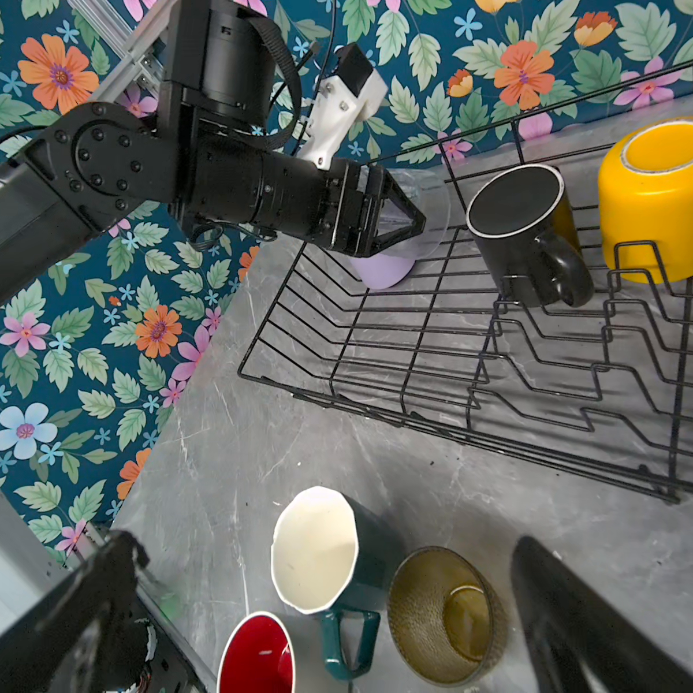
Would denying that the dark green mug @ column 335, row 550 is to the right of the yellow mug @ column 670, row 169 be a mistake?
Answer: no
If the robot grabbed the dark green mug @ column 335, row 550 when it meant to grab the yellow mug @ column 670, row 169, did it err to the left or right?
Answer: left
Which side of the frame should the arm head for if it wants to touch the black mug @ column 520, row 210: right or left?
Answer: right
